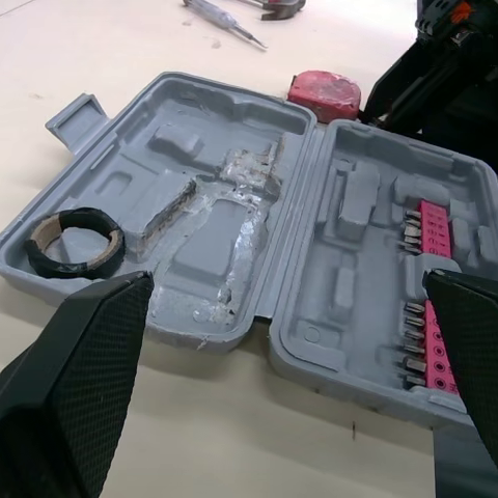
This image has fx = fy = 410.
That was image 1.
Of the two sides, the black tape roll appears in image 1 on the left.
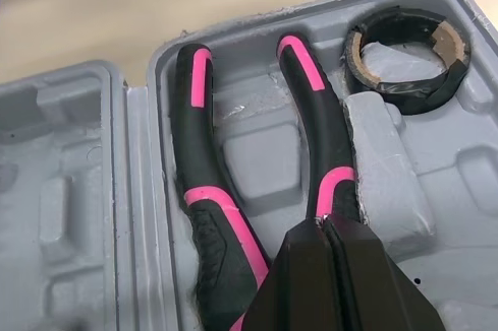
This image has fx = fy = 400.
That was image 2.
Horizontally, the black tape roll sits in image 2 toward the right.
